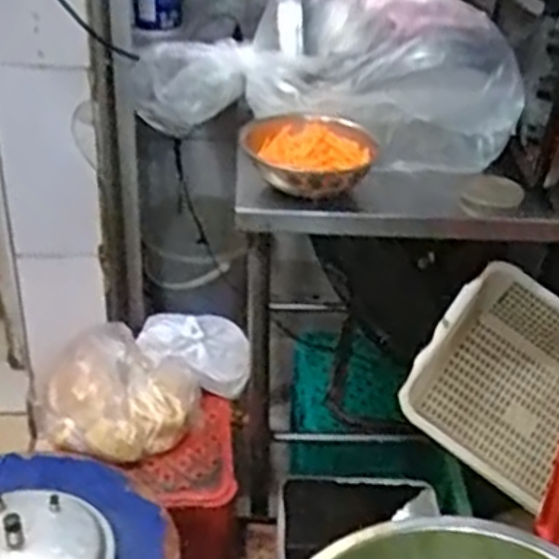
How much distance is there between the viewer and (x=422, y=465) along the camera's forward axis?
1598 mm

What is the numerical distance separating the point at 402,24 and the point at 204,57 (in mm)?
349

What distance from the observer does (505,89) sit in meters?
1.43

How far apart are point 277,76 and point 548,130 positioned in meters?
0.46

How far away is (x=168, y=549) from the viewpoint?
51.10 inches

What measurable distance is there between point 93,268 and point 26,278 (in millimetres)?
137

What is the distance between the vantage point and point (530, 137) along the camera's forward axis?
141.5 centimetres

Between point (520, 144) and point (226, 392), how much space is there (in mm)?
739

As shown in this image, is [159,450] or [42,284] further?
[42,284]

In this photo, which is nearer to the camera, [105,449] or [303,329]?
[105,449]

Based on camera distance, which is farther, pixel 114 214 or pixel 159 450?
pixel 114 214

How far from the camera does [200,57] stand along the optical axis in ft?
5.18

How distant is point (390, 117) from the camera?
4.940ft

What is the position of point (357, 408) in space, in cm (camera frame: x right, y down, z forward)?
(16.1, 26.7, 180.4)

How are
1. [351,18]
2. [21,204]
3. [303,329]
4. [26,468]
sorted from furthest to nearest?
[303,329] > [21,204] > [351,18] > [26,468]

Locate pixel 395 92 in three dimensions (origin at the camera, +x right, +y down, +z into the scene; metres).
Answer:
(0.196, -0.315, 1.503)

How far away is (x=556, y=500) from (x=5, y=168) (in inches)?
45.18

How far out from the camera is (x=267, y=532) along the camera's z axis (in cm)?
162.6

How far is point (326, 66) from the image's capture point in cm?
148.2

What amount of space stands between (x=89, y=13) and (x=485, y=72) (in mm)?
667

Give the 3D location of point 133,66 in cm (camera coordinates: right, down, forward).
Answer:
(-26.7, -39.0, 166.0)

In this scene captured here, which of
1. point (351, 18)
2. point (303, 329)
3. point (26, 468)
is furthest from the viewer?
point (303, 329)

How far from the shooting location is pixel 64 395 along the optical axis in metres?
1.63
